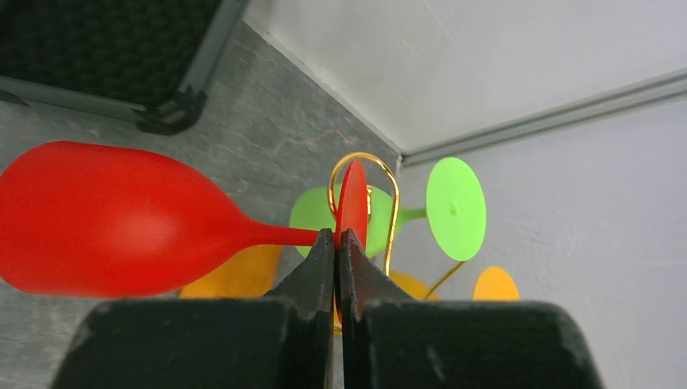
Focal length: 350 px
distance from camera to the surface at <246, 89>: 55 centimeters
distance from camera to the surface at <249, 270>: 48 centimeters
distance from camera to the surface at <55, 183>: 16 centimeters
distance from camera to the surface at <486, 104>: 62 centimeters
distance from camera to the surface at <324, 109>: 65 centimeters
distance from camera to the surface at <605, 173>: 50 centimeters
